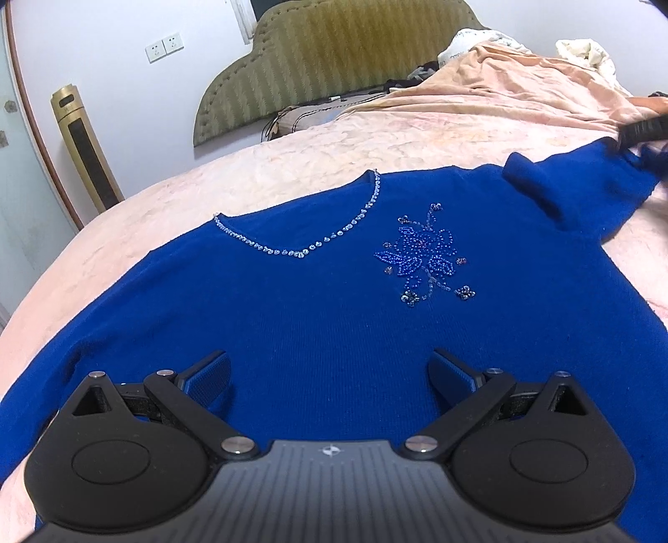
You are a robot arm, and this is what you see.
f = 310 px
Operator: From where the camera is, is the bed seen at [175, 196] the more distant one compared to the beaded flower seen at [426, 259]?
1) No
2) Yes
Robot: 2)
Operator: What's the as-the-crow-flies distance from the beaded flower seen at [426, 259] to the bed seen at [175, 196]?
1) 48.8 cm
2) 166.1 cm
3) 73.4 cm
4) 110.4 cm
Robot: 1)
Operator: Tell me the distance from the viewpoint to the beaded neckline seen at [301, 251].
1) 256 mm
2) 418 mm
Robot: 1)
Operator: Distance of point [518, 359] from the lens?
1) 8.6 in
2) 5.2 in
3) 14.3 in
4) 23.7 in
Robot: 2)
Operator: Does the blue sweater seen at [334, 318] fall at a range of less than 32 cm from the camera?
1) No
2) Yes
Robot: 2)
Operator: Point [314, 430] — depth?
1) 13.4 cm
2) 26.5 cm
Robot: 1)
